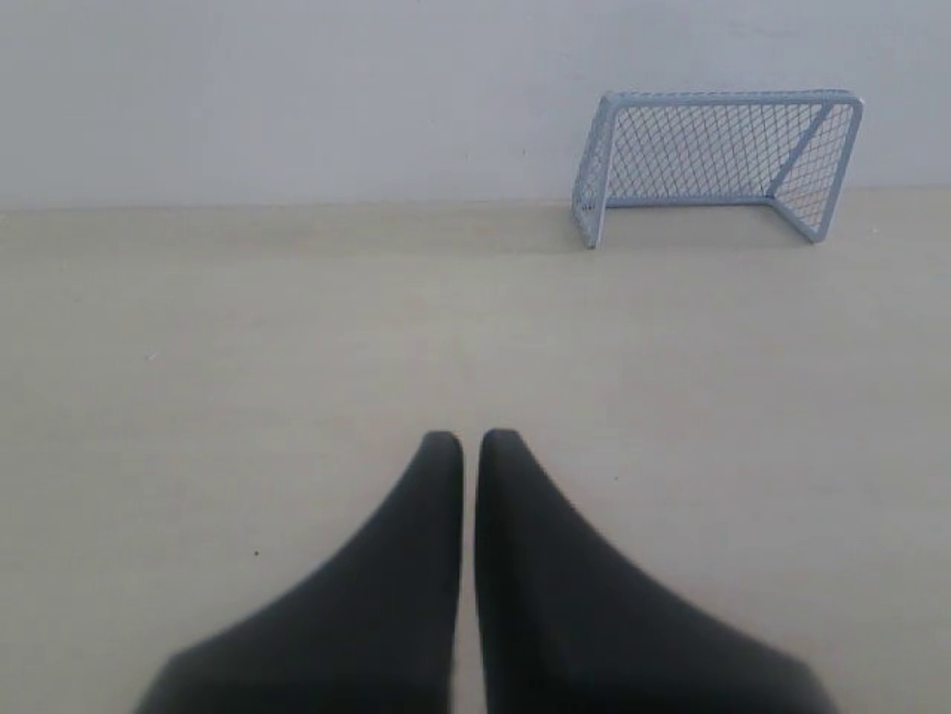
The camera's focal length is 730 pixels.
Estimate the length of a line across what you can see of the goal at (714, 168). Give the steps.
Real size ≈ 20.9 cm
Edges: (579, 170), (845, 168)
Apparent size = √((845 − 579)² + (170 − 168)²) = 266 px
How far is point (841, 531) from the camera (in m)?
0.357
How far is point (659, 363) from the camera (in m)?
0.474
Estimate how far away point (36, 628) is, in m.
0.306
